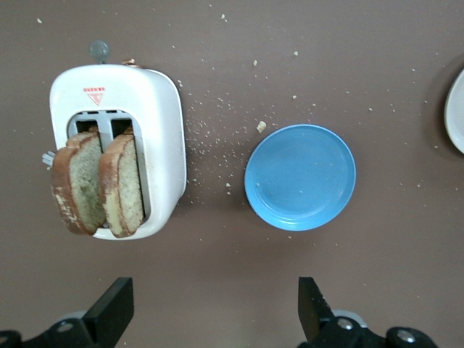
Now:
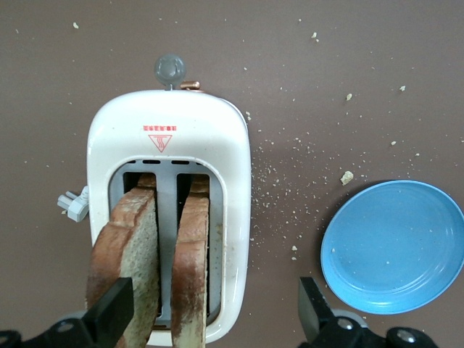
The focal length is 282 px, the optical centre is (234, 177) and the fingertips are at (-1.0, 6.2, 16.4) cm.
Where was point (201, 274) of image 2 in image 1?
[115, 167]
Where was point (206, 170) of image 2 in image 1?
[129, 115]
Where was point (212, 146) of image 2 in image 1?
[130, 99]
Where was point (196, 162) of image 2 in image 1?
[121, 110]
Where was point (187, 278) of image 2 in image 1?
[106, 169]
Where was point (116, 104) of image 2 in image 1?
[65, 75]
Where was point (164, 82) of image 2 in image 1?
[96, 59]
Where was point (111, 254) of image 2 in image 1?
[63, 159]
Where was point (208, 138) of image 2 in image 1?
[126, 94]
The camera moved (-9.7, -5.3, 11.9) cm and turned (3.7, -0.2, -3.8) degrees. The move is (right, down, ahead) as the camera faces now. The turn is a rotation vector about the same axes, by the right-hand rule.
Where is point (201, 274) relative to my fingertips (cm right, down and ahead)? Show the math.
In image 1: (115, 167)
Lens distortion: small
With the camera's turn undone = (115, 167) rotated by (-3.7, 0.2, 3.8) degrees = (117, 177)
Parallax in y = 177 - 274 = -97 px
Pixels from centre = 177 - 177 = 0 px
Depth = (focal length * move down - pixels from centre * move ahead) / parallax = (282 * (-5.3) - 0 * 11.9) / (-97) = (-1494.6 - 0) / (-97) = -1494.6 / (-97) = 15.4 cm
Right of the camera = (x - centre x) * depth / focal length = (201 - 234) * 15.4 / 282 = -1.8 cm
Down from the camera = (y - centre y) * depth / focal length = (274 - 177) * 15.4 / 282 = 5.3 cm
Offset = (right, down, depth) - fingertips = (-1.8, 5.3, 15.4) - (-1.0, 6.2, 16.4) = (-0.8, -0.9, -1.0) cm
Between the fingers? yes
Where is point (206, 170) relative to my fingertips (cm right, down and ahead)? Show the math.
In image 1: (129, 115)
Lens distortion: small
With the camera's turn undone = (129, 115) rotated by (-3.7, 0.2, 3.8) degrees = (135, 127)
Parallax in x = 135 - 206 = -71 px
Pixels from centre = 135 - 234 = -99 px
Depth = (focal length * move right - pixels from centre * move ahead) / parallax = (282 * (-9.7) - (-99) * 11.9) / (-71) = (-2735.4 - (-1178.1)) / (-71) = -1557.3 / (-71) = 21.9 cm
Right of the camera = (x - centre x) * depth / focal length = (206 - 234) * 21.9 / 282 = -2.2 cm
Down from the camera = (y - centre y) * depth / focal length = (170 - 177) * 21.9 / 282 = -0.5 cm
Offset = (right, down, depth) - fingertips = (-2.2, -0.5, 21.9) - (-1.0, 6.2, 16.4) = (-1.2, -6.7, 5.5) cm
Between the fingers? no
